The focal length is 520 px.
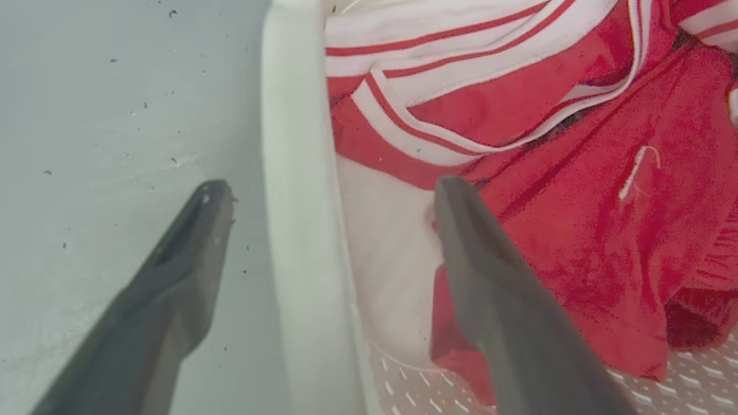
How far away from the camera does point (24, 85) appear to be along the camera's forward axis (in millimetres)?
238

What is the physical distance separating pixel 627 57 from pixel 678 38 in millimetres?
28

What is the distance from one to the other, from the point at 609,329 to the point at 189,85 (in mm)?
221

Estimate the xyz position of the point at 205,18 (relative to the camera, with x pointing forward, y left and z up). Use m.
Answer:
(0.249, 0.082, 0.095)

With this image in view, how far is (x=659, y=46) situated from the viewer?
9.53 inches

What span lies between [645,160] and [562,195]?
3.7 centimetres

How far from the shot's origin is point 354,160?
10.06 inches

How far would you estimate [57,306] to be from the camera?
256mm

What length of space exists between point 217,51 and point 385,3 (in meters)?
0.087

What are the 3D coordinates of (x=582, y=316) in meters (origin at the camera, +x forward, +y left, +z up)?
(0.222, -0.088, -0.045)

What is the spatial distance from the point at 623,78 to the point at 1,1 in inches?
11.85

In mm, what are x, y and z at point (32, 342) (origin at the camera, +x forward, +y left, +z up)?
(257, 170, -68)

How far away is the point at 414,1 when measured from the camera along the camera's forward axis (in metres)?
0.249

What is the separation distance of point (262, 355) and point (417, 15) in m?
0.192

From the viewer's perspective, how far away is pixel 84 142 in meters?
0.247

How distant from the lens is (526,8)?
0.849ft

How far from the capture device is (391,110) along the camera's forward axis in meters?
0.244

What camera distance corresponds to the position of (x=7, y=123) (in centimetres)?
24.0
